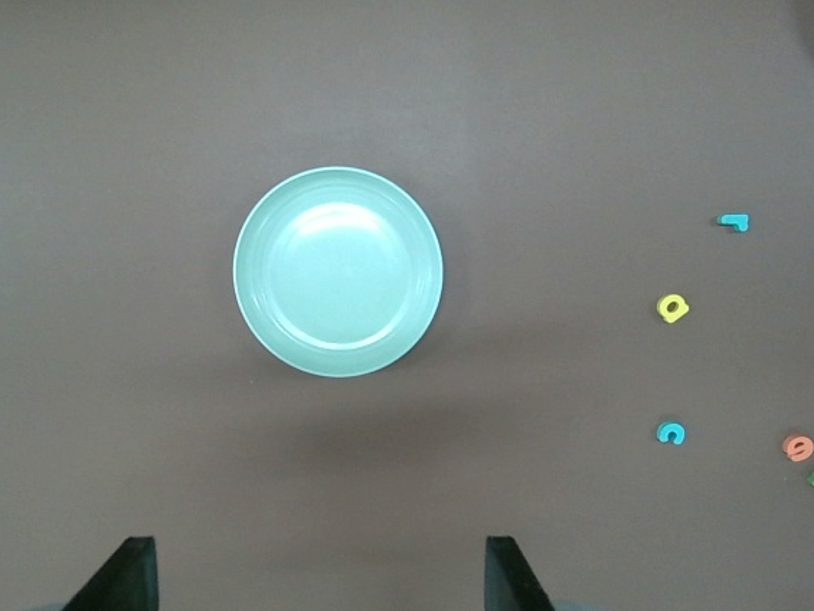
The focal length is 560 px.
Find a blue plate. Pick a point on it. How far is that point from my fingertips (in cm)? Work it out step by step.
Where the fingertips would meet: at (322, 548), depth ~ 16.4 cm
Blue plate: at (339, 260), depth ~ 54.0 cm
Ahead = object depth - fingertip depth = 54.0 - 16.4 = 37.6 cm
Right of the fingertips ~ -0.7 cm
Down from the fingertips ~ -13.7 cm
Total distance = sqrt(ahead**2 + right**2 + down**2) = sqrt(37.6**2 + (-0.7)**2 + (-13.7)**2) = 40.0 cm
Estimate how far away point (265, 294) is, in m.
0.543
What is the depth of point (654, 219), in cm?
53.0
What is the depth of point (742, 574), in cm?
59.1
